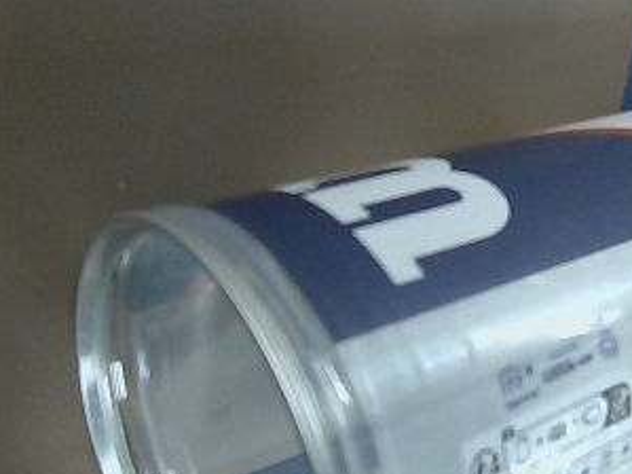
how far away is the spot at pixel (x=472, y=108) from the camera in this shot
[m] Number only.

0.218

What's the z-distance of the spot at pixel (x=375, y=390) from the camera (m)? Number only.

0.125

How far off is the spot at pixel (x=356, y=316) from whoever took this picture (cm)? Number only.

12.9

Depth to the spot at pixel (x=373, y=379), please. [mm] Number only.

126

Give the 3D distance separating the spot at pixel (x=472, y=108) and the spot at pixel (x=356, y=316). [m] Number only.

0.101

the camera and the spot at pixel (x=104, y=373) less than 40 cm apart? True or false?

True

